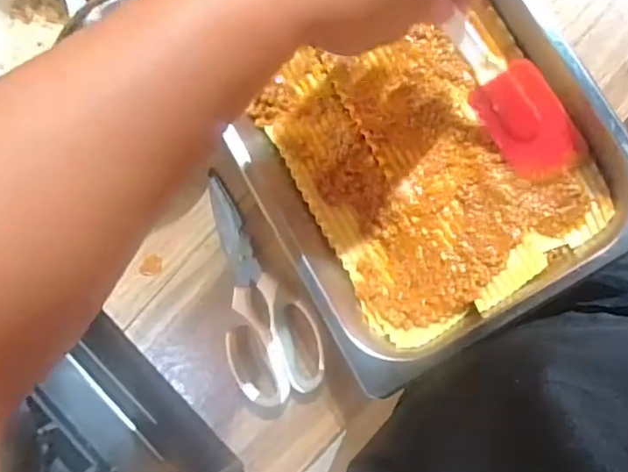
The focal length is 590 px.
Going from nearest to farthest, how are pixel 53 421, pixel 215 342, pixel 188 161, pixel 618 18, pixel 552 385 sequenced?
pixel 552 385 < pixel 188 161 < pixel 618 18 < pixel 215 342 < pixel 53 421

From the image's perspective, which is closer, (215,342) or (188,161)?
(188,161)

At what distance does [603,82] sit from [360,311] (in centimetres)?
27.3

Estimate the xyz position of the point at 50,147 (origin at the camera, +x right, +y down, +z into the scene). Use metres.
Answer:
(-0.106, -0.038, 0.272)

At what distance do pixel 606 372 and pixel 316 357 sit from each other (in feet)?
0.920

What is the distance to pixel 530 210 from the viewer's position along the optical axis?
443 millimetres

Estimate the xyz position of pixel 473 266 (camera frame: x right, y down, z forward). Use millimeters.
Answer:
(125, 24, 452)

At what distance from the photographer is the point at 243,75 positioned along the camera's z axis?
31.6 cm

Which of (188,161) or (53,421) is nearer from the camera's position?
(188,161)

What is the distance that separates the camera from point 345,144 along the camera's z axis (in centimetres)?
49.4

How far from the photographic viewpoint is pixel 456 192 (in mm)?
465

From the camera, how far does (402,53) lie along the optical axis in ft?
1.589

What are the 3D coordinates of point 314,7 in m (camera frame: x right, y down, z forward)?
(0.001, -0.124, 0.320)

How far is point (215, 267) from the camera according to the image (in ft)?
1.839

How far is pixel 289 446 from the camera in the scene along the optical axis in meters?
0.530

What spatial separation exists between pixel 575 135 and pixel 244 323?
318mm

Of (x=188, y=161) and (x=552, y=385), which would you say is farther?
(x=188, y=161)

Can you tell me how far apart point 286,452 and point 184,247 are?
0.656ft

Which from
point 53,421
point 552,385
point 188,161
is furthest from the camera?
point 53,421

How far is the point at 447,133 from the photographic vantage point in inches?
18.49

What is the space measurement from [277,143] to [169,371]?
0.222 m

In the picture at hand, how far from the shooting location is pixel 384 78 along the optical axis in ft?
1.603

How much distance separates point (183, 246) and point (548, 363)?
370mm
